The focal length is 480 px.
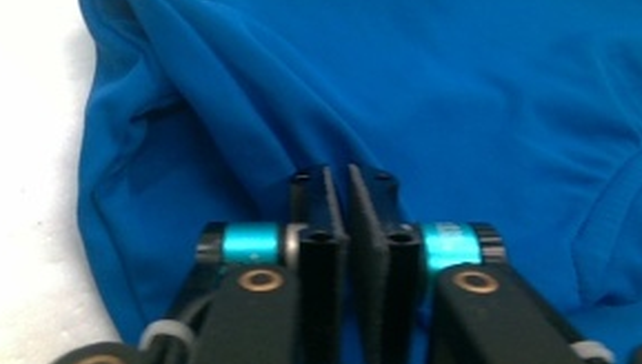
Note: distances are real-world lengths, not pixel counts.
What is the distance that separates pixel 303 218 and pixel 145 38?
55mm

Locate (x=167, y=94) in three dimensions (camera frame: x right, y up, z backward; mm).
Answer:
(-33, 19, -104)

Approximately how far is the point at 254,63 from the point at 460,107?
0.210 ft

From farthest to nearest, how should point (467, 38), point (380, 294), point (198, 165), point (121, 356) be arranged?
1. point (467, 38)
2. point (198, 165)
3. point (380, 294)
4. point (121, 356)

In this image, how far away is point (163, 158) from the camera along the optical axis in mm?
101

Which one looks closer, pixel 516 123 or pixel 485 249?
pixel 485 249

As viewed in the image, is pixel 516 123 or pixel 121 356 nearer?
pixel 121 356

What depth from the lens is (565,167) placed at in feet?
0.46

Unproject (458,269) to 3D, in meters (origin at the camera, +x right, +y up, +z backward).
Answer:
(0.022, -0.014, -0.077)

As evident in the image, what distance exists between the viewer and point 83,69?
4.77 inches

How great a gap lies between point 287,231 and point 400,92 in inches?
2.73

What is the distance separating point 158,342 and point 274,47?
8.3 centimetres

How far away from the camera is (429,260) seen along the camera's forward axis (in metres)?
0.08

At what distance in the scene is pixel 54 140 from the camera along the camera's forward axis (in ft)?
0.37

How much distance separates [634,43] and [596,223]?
9.3cm

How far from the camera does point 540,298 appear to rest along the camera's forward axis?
0.242 ft

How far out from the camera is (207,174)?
0.10 metres

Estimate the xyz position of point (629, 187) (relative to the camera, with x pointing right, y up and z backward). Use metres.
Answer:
(0.089, -0.002, -0.143)

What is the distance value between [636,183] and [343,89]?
0.299 ft

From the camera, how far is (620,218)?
13.3cm

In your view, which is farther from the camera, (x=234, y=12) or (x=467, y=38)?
(x=467, y=38)

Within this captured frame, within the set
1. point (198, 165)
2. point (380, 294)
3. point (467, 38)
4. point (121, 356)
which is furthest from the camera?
point (467, 38)

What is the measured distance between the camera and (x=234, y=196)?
0.10m
